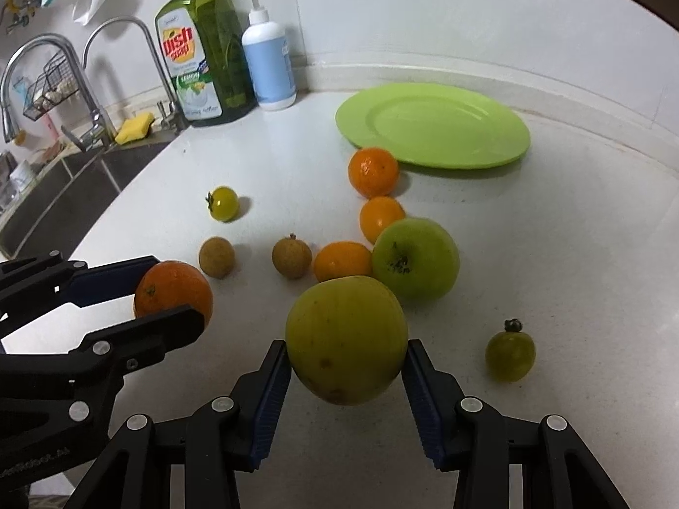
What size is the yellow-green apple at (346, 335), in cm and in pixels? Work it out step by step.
Real span ≈ 4.3 cm
Edges: (332, 280), (364, 402)
Span in pixels = √((364 - 332)² + (402 - 280)²) = 126 px
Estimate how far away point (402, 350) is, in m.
0.098
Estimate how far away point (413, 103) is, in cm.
34.6
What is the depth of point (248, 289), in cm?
20.2
